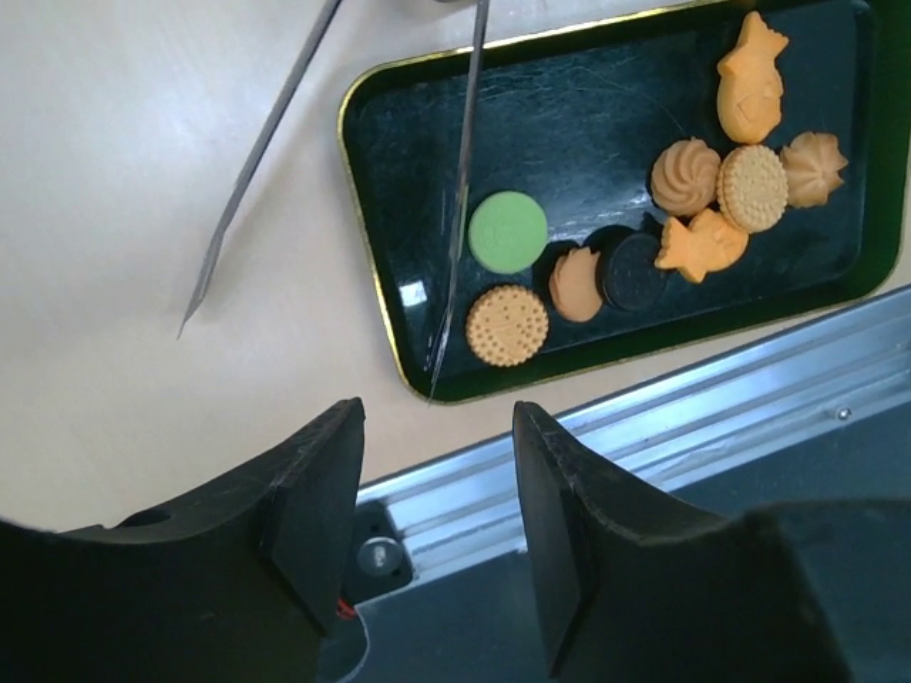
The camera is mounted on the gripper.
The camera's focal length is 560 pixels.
If the swirl stays put and the green round at (510, 231) is nudged so they touch, which way is the green round at (510, 231) nudged, right or left, as the camera sees it?
right
Which way would a fan aimed from the green round at (510, 231) at the star push the air, right or left as seen by the camera?
right
Making a two-panel strip of the orange fish and the tan round at (507, 325) arranged as they are in the photo, which panel goes on the left, the tan round at (507, 325) or the orange fish?
the tan round
Which side should I shove the orange fish from, left or right, so it slides out of the frame across the more distant side edge?
right
After applying np.flipud to the image, which would appear lower, the orange fish or the tan round at (507, 325)?
the orange fish
If a scanner swept across the photo starting from its left edge, which would it reach first, the star or the tan round at (507, 325)?
the tan round
